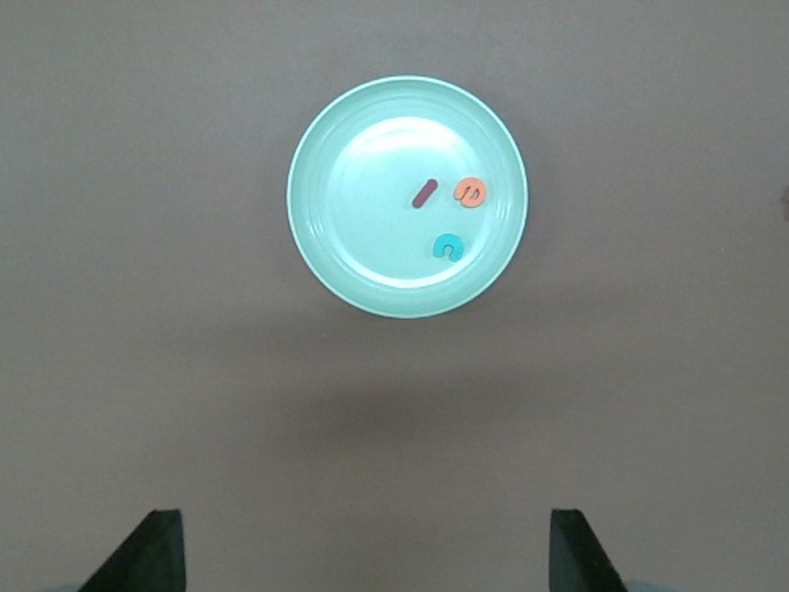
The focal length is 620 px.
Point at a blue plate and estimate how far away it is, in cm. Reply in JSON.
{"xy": [397, 133], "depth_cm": 52.1}
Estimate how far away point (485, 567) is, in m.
0.595
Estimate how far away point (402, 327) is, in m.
0.553
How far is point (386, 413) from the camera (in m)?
0.567
